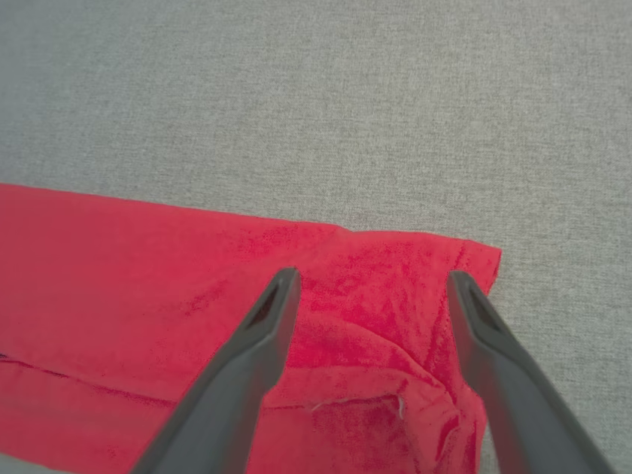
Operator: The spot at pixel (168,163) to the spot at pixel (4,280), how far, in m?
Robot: 0.113 metres
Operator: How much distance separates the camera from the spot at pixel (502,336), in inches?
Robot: 3.0 inches
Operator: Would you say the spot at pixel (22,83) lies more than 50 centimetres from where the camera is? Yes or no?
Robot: No
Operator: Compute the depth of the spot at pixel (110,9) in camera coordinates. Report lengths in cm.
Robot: 30.8 centimetres
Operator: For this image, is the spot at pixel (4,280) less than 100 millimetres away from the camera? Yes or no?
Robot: No
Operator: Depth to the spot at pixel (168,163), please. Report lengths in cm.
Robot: 23.4 centimetres
